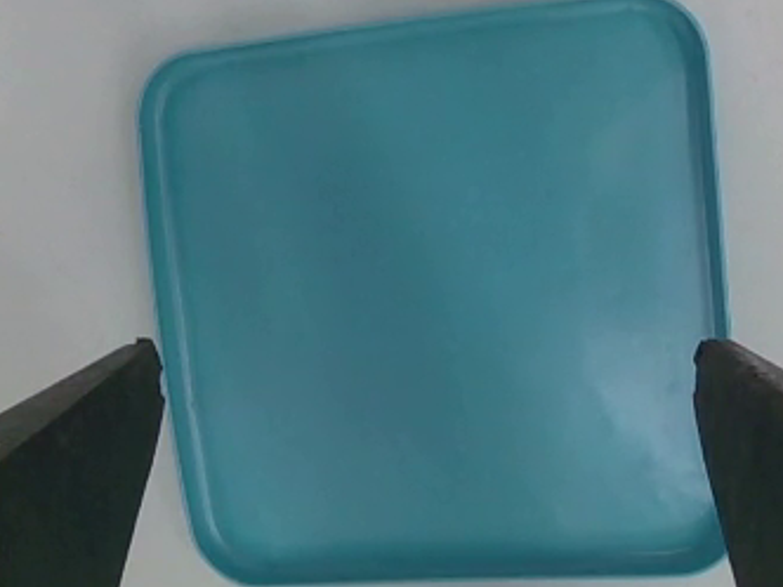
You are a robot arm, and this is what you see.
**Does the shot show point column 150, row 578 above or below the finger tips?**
below

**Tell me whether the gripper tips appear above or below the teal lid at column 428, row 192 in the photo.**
below

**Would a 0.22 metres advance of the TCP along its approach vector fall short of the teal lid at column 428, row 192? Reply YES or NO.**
NO

